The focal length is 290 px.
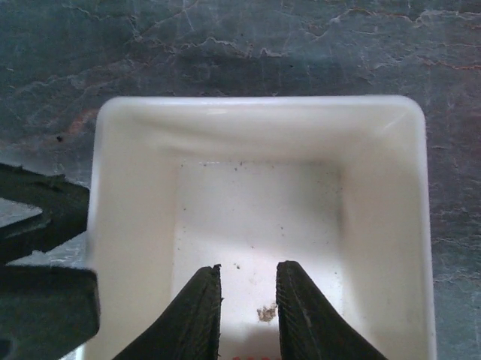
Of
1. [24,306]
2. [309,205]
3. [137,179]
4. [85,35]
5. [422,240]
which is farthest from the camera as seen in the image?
[85,35]

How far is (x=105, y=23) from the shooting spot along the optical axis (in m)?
0.184

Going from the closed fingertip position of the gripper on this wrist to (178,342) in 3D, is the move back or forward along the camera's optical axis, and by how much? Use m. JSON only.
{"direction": "back", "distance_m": 0.044}

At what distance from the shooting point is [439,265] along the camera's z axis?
0.494 feet

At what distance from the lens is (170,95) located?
0.573ft

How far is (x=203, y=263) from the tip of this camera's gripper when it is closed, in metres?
0.065

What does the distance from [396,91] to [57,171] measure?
204 mm

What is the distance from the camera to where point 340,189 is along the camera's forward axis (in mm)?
156

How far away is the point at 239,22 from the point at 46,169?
5.81 inches

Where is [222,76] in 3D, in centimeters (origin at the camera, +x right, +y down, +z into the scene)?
(-1.0, -6.1, 17.3)

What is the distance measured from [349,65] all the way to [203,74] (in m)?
0.086

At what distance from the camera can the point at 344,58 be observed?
0.169 meters

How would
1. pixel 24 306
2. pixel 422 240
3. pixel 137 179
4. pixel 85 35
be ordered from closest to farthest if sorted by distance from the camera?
pixel 24 306, pixel 422 240, pixel 137 179, pixel 85 35

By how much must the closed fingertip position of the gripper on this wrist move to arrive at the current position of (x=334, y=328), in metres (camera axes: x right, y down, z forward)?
(0.017, -0.005, -0.041)

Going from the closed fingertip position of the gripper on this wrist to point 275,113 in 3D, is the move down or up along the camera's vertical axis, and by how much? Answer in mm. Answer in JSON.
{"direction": "up", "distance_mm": 56}

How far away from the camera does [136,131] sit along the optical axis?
0.116 metres

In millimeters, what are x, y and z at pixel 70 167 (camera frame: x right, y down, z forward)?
(-101, -7, 174)

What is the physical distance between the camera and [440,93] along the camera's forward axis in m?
0.162

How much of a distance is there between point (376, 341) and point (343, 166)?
82 millimetres

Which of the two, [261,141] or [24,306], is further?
[261,141]

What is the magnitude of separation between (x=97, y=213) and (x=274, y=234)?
0.090 metres

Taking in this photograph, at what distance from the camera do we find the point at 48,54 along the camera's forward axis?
18.5 cm

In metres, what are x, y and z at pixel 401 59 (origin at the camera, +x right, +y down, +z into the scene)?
(0.093, -0.069, 0.166)

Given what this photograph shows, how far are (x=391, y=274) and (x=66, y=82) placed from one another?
205 mm

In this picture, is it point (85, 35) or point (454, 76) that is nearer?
point (454, 76)

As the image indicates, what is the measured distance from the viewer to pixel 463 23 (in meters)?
0.166

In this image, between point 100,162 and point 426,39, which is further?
point 426,39
